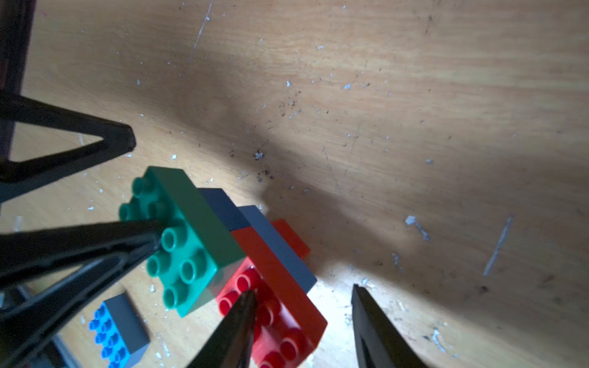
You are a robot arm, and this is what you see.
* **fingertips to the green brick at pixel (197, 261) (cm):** 4.1 left, 2.5 up, 0.2 back
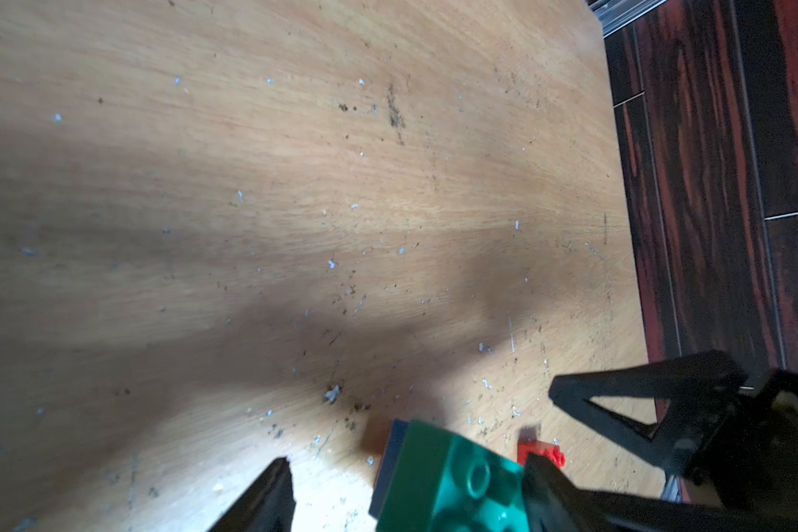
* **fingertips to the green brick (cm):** 1.4 right, 1.3 down, 0.5 back
